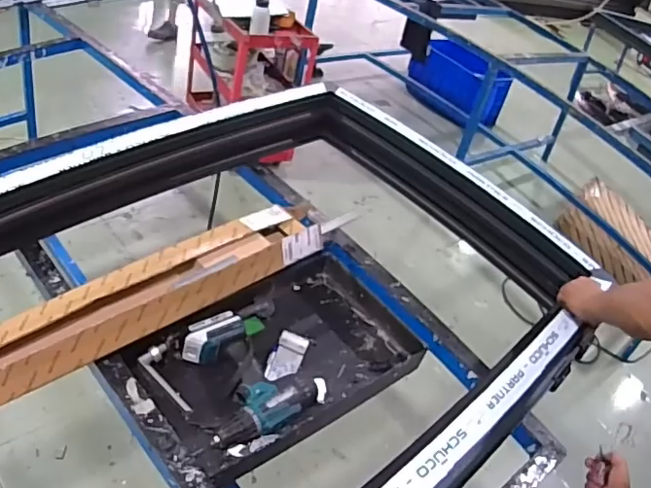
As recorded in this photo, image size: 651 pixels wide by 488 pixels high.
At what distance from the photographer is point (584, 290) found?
1.022m

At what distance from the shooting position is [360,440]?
6.046 feet

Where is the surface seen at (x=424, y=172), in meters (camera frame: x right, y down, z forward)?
(0.253, -0.182, 1.491)

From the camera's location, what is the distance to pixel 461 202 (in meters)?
1.459

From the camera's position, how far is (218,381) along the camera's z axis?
1.015 m

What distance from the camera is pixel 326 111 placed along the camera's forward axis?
1579mm

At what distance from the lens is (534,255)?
4.315 feet

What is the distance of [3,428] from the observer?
1.560 meters

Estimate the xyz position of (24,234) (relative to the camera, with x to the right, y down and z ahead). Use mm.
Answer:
(-550, -30, 1010)

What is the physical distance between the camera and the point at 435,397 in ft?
6.373

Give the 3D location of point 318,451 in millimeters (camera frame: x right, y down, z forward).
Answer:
(-7, 638, 1792)

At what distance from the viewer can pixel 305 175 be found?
10.787 feet
